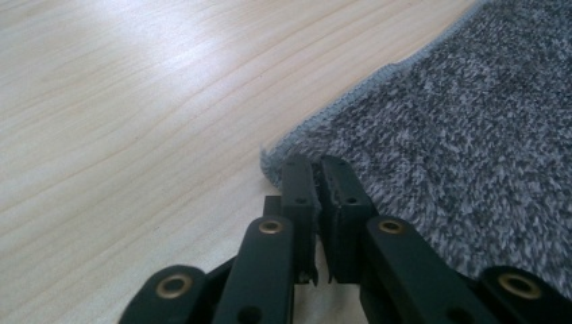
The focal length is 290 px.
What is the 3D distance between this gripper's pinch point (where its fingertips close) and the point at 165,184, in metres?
0.06

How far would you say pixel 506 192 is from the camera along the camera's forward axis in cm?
9.9

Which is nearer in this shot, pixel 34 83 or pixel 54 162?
pixel 54 162

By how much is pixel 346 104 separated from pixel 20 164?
0.14 meters

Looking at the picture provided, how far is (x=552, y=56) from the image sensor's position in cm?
16.5

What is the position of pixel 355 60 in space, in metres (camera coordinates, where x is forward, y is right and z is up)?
(0.158, 0.037, 0.055)

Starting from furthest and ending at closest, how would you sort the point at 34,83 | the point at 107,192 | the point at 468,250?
the point at 34,83 → the point at 107,192 → the point at 468,250

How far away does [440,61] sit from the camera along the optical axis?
160 millimetres

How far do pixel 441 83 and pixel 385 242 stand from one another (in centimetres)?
11.3

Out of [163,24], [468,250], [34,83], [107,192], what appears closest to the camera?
[468,250]

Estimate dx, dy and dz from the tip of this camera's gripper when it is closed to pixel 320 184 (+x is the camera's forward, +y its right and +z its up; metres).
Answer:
(-0.020, 0.001, 0.000)

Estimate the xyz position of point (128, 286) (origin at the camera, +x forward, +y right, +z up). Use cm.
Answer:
(9.7, -5.2, -4.1)

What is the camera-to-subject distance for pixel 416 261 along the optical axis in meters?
0.06

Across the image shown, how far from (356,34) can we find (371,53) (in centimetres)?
1.8

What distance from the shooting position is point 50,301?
9.4 centimetres

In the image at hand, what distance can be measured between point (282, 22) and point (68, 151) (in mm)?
130

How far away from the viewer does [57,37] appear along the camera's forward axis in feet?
0.53

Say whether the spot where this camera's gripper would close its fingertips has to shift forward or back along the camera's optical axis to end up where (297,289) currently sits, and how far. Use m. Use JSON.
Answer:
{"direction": "back", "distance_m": 0.023}

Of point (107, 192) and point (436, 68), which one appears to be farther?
point (436, 68)

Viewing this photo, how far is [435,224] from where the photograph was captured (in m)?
0.09

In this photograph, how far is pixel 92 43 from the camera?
0.16m

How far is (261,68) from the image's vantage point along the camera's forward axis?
153 millimetres

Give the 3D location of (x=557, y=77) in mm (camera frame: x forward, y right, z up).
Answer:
(153, 142, 44)

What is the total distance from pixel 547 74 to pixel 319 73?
0.397 ft

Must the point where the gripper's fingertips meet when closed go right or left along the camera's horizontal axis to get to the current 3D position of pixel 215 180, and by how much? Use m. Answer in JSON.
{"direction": "left", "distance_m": 0.038}

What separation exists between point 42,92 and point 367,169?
6.08 inches

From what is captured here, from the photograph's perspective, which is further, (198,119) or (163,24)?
(163,24)
